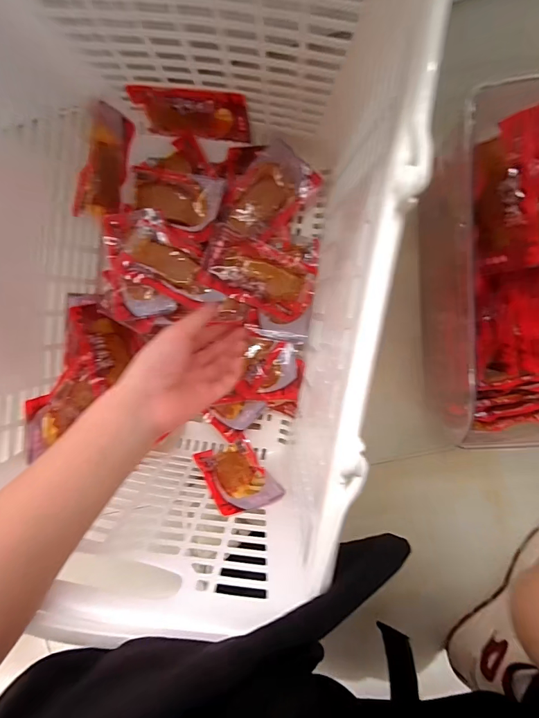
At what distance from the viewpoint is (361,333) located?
0.752 ft

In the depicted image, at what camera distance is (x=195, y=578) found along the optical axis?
288 millimetres

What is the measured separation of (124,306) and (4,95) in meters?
0.189

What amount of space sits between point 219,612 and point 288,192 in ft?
1.245

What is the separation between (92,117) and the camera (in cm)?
36.7

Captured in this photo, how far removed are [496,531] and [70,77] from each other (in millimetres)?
639

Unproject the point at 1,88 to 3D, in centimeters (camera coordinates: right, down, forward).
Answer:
(-19.8, -20.0, 28.7)

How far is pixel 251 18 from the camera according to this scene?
0.903ft

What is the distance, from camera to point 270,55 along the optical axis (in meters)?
0.305

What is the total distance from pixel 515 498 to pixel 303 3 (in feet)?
1.675

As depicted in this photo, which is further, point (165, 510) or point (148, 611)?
point (165, 510)

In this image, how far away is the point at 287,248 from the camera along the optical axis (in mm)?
415

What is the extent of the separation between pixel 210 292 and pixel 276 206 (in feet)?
0.376

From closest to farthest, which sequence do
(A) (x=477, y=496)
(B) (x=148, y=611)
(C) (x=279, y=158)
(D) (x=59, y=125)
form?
(B) (x=148, y=611)
(D) (x=59, y=125)
(C) (x=279, y=158)
(A) (x=477, y=496)

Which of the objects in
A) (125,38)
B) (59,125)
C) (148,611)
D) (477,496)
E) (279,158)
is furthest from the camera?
(477,496)

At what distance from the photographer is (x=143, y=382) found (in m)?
0.293

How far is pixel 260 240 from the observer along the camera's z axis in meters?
0.405

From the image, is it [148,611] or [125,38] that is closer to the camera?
[148,611]

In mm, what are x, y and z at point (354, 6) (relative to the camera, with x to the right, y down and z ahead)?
(54, -226, 250)

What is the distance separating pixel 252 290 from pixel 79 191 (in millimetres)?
191

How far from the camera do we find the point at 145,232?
1.333ft

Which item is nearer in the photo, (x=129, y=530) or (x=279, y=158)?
(x=129, y=530)

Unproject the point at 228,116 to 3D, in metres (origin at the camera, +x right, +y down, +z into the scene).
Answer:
(-0.040, -0.239, 0.384)
